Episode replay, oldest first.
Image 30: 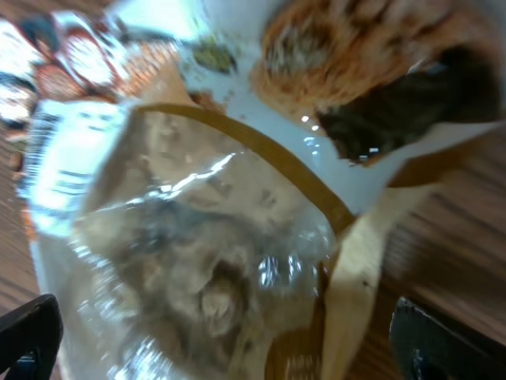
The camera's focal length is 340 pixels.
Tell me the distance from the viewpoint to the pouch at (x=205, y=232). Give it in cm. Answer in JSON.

{"answer_cm": 10.8}

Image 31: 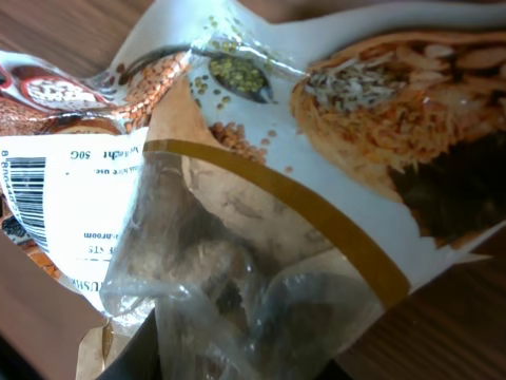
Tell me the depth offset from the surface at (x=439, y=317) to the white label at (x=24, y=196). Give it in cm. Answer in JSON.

{"answer_cm": 3.1}

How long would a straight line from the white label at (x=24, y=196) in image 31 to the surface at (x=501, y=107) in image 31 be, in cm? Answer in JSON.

{"answer_cm": 15.8}

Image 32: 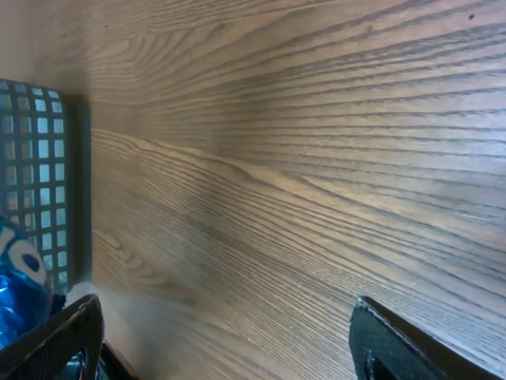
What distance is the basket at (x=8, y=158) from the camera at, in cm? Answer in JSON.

{"answer_cm": 44.3}

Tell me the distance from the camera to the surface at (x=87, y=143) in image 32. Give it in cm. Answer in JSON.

{"answer_cm": 53.9}

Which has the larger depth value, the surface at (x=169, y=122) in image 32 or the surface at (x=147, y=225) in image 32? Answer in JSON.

{"answer": "surface at (x=147, y=225) in image 32"}

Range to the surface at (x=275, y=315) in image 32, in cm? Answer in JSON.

{"answer_cm": 29.5}

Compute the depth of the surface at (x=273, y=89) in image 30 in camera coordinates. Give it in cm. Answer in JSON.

{"answer_cm": 9.8}

